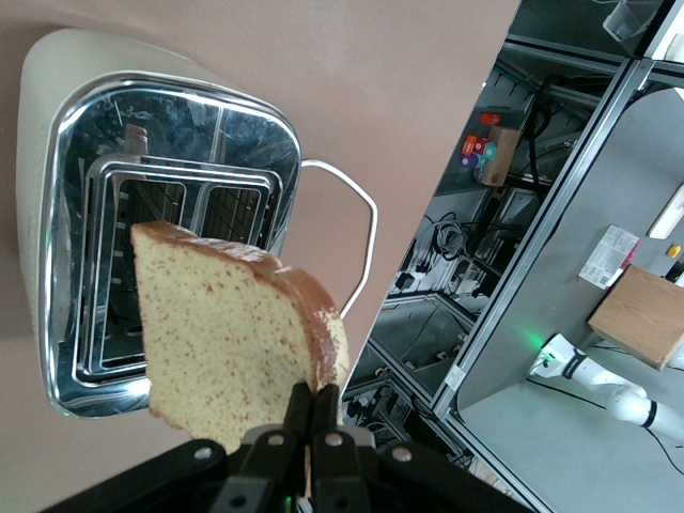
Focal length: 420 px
Looking at this photo, what's the depth of the spot at pixel column 552, row 196? (in meters) 1.138 metres
Depth to the bread at column 230, row 330, please. (in meters) 0.175 metres
Depth estimate for the spot at pixel column 84, row 56, please. (in meters) 0.246 metres
Compute the depth of the spot at pixel column 371, row 199 in camera coordinates. (in meters) 0.622 metres
How far away from the viewer does the spot at pixel column 581, row 488 sit? (in meters) 1.387 metres
Give me the range from the camera to the toaster at column 94, row 246. (in meters) 0.236 metres
How far does the spot at pixel column 265, row 135 lie from the point of view of this shot? (in meters) 0.263 metres
